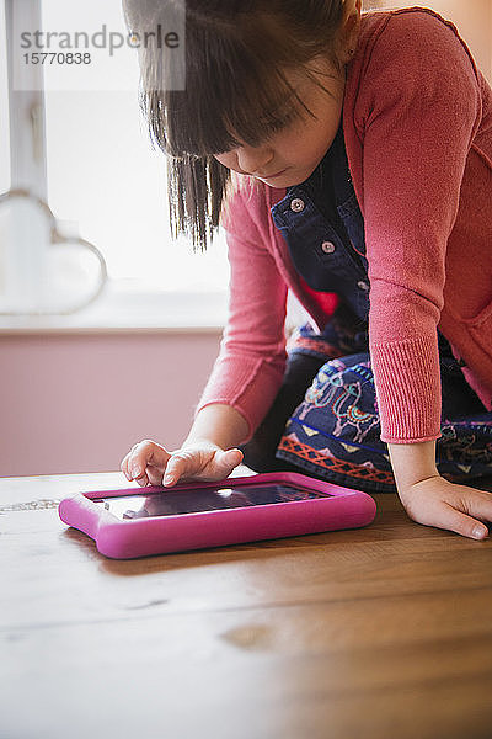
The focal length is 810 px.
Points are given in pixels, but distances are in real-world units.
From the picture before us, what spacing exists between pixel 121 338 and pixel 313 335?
0.63 meters

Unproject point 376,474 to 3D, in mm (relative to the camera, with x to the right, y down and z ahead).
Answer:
(157, 126, 976)

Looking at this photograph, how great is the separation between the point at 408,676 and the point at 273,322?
724 mm

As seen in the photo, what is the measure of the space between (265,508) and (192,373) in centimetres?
105

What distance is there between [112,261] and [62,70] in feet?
1.37

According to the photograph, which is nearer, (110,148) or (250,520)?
(250,520)

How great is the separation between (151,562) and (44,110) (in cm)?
135

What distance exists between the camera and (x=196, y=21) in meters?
0.68

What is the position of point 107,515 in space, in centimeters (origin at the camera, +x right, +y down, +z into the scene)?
(-12, 12, 68)

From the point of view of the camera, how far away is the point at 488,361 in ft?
3.00

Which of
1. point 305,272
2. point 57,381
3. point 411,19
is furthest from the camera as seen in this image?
point 57,381

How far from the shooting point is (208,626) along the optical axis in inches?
20.2

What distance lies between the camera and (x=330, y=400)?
102 cm

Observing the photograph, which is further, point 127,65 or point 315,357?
point 127,65

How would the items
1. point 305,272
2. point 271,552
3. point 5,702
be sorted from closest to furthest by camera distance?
point 5,702 < point 271,552 < point 305,272

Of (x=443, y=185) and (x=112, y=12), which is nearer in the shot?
(x=443, y=185)

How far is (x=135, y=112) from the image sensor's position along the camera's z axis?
1784 millimetres

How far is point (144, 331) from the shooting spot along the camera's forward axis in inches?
66.8

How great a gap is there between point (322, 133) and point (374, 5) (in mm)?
712

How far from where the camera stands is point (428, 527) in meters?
0.74

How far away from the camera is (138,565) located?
635mm

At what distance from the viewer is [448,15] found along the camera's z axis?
1.75 meters

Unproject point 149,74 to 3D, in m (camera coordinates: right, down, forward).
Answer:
(-0.09, -0.27, 0.74)
